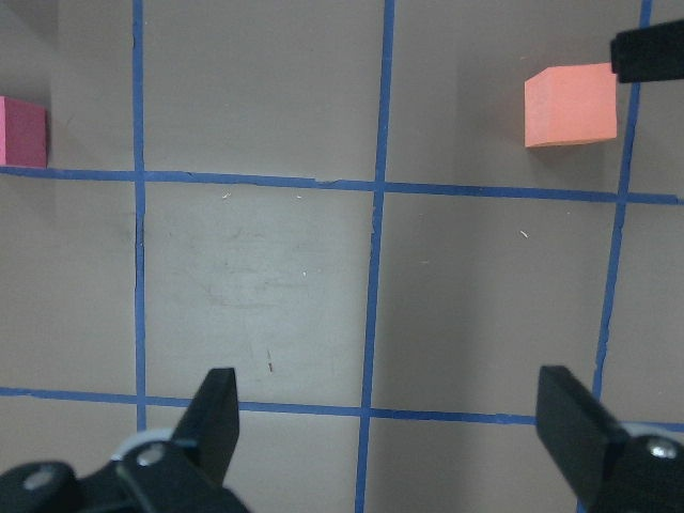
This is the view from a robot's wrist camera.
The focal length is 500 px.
What distance separates the block at 571,109 from the camera, in centimetres? Tell me briefly.
Around 42.4 cm.

open gripper how much for the block at 571,109, in centimetres? Tell me briefly.
It's about 7.8 cm across.

